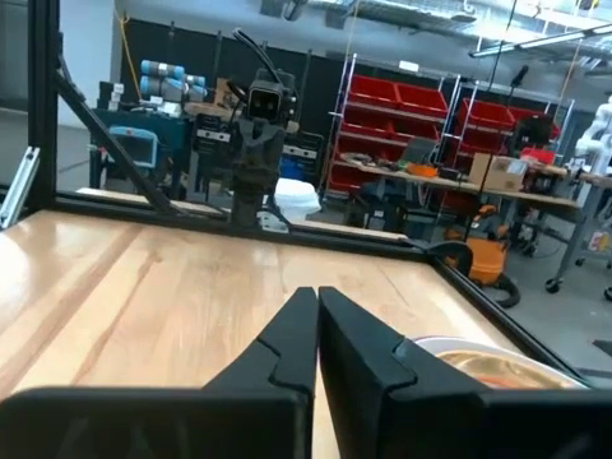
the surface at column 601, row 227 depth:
3591 mm
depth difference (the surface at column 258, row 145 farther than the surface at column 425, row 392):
496 mm
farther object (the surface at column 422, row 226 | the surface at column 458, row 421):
The surface at column 422, row 226
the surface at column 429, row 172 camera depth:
3244 mm
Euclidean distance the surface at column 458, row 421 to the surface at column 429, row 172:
3363 mm
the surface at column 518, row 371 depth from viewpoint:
391 mm
